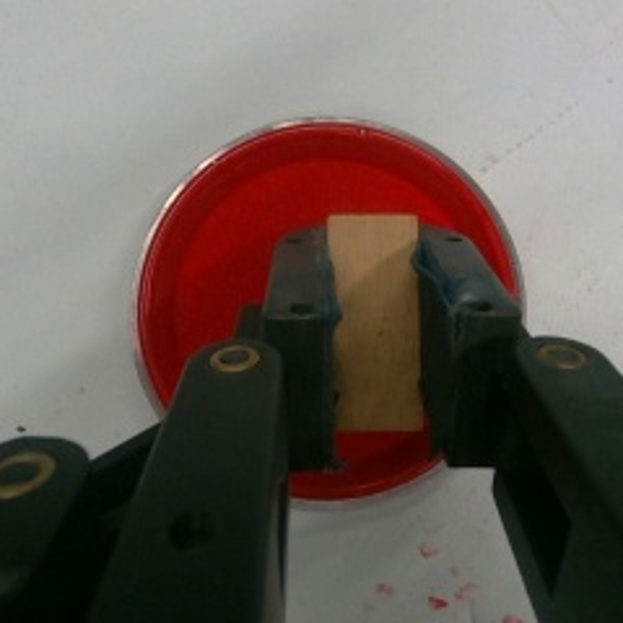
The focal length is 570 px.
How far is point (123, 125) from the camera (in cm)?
13.2
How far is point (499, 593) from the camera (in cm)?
12.2
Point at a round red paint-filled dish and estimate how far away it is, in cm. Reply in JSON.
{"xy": [310, 170], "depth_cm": 11.9}
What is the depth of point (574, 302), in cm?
12.8
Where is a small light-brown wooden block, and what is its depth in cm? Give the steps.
Pixel: (372, 240)
Opposite edges: (372, 215), (377, 428)
Apparent size = sqrt((377 - 372)**2 + (428 - 215)**2) = 213 px
True size ~ 3.9 cm
Distance = focal length * true size / apparent size = 570 * 3.9 / 213 = 10.4 cm
